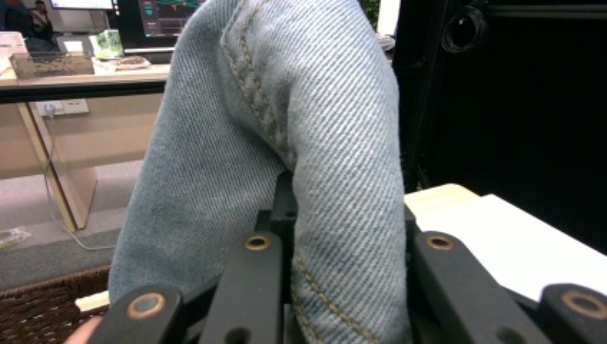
Relative to the camera, point x=504, y=122 sits at a depth of 1.18 metres.
Relative to the camera, point x=57, y=62 sits at a depth of 1.25 metres.
Relative to the camera, point x=7, y=244 sits at a depth of 1.39 metres.
